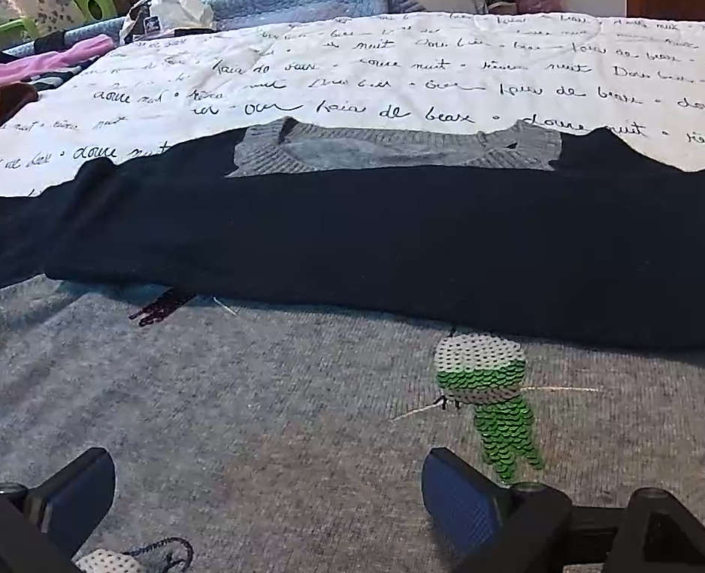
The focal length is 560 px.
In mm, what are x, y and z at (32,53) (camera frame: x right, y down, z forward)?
(-773, -604, 1155)

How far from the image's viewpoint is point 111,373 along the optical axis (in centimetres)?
22.5

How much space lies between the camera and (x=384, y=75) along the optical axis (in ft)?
1.58

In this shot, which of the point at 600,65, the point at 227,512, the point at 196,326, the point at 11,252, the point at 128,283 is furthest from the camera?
the point at 600,65

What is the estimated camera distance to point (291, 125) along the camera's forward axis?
0.40 metres

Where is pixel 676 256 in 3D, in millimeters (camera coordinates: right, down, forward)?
(145, -15, 221)

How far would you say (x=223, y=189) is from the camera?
311 mm

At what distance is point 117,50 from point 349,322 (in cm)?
75.2

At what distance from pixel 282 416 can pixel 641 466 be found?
0.422 feet

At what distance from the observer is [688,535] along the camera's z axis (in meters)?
0.07

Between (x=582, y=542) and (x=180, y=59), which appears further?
(x=180, y=59)

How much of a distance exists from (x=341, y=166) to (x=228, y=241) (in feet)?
0.33

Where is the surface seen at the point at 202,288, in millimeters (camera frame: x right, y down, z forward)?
(-69, 1, 255)

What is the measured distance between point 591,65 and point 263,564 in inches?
19.54

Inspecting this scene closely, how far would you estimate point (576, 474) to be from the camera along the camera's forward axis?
0.541 feet

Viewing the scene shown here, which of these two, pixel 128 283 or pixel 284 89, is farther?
pixel 284 89

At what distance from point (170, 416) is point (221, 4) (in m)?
1.03

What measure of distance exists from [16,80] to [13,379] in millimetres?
905

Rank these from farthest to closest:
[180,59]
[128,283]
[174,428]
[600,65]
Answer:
[180,59] > [600,65] > [128,283] > [174,428]

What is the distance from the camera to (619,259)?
0.22 m

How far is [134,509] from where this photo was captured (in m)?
0.17

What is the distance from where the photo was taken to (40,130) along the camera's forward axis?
0.51 m
